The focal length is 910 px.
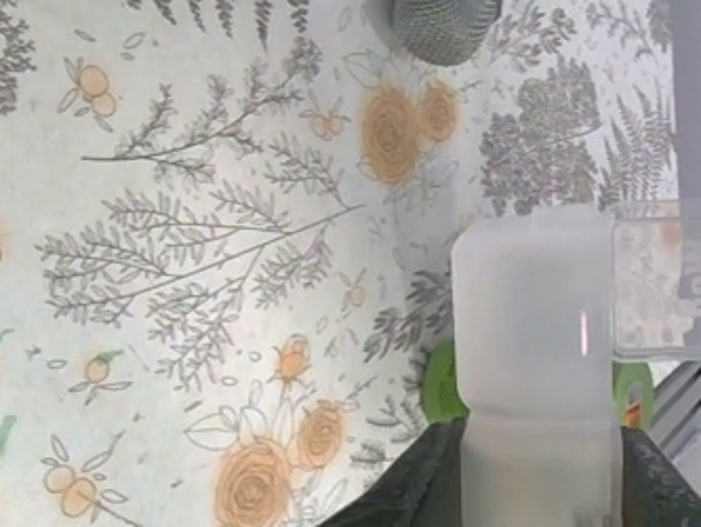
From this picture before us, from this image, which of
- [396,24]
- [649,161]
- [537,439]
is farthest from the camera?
[649,161]

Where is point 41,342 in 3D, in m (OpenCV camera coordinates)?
(-0.094, 0.025, 0.308)

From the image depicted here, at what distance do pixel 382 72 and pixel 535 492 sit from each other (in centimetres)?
32.1

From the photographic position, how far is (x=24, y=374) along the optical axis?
304mm

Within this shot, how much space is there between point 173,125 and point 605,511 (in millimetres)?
249

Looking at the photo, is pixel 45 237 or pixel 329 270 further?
pixel 329 270

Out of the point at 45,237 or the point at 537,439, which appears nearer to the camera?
the point at 537,439

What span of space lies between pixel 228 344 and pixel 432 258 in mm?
136

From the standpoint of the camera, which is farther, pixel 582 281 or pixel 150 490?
pixel 150 490

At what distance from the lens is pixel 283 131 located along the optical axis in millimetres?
385

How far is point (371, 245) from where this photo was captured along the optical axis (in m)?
0.429

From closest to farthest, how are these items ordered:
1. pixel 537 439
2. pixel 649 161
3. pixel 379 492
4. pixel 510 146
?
pixel 379 492, pixel 537 439, pixel 510 146, pixel 649 161

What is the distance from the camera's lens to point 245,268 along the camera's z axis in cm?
37.0

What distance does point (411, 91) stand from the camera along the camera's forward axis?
0.449 metres

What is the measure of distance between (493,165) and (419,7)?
12.2cm

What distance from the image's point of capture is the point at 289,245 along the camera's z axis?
15.30 inches

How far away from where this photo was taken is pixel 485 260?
5.26 inches

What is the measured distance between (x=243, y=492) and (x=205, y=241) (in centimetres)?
10.1

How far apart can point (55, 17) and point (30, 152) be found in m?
0.043

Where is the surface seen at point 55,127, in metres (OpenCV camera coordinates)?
(-0.089, -0.042, 0.312)

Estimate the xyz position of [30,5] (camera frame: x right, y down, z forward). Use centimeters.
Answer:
(-9.3, -7.7, 30.6)

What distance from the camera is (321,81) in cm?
40.1

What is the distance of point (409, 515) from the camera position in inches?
3.94
